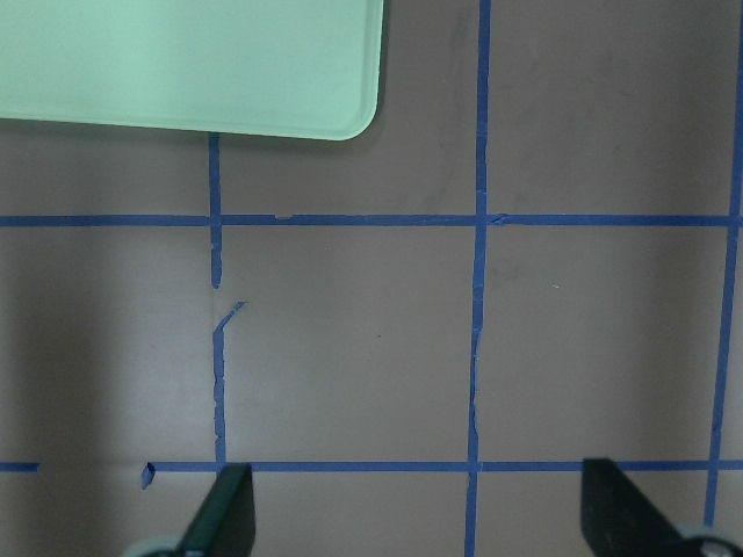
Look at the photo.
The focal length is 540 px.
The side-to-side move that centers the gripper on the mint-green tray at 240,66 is 13.0 centimetres left.
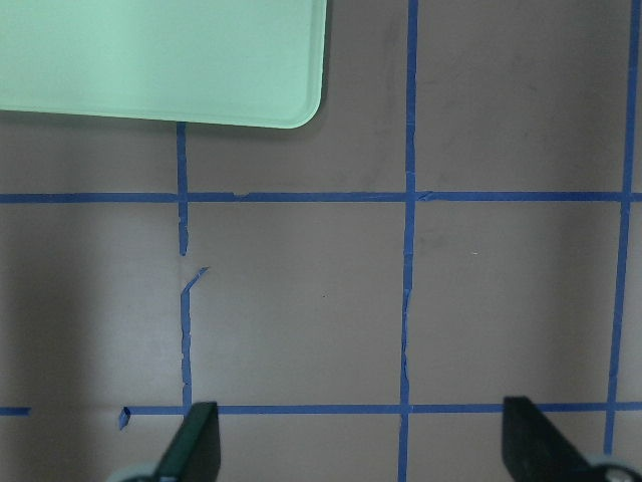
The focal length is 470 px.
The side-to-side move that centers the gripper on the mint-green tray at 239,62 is 10.0 centimetres left.
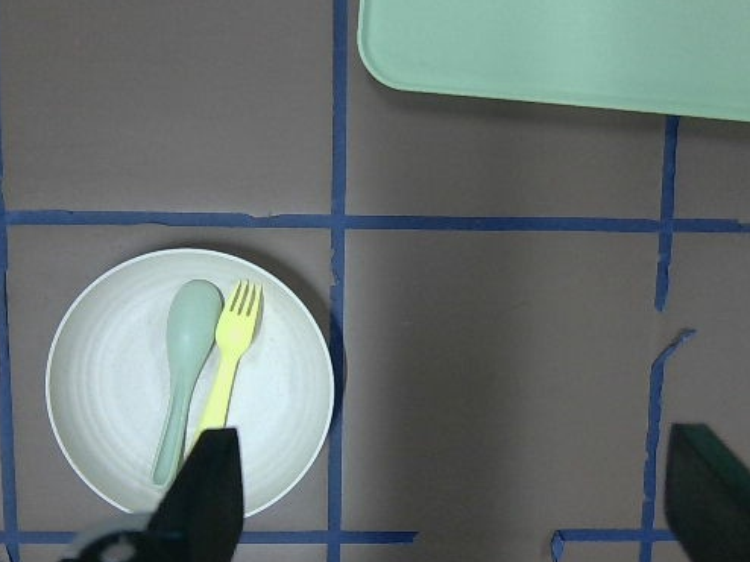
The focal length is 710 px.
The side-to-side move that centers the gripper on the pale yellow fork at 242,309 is 12.8 centimetres left.
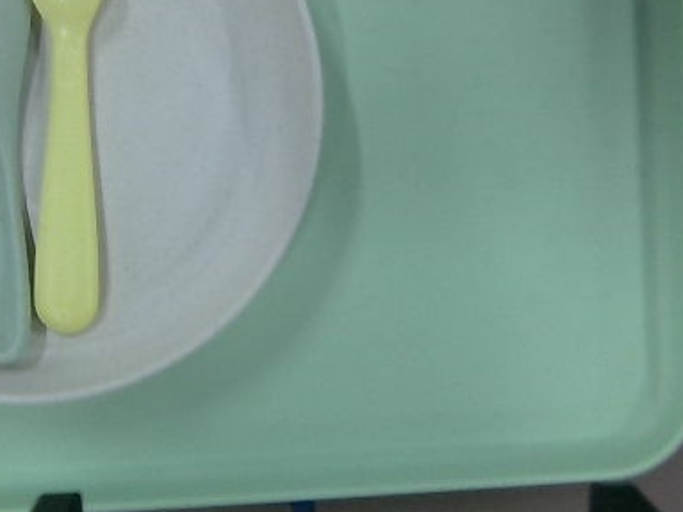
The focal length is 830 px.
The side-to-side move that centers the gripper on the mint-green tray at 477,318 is 6.1 centimetres right.
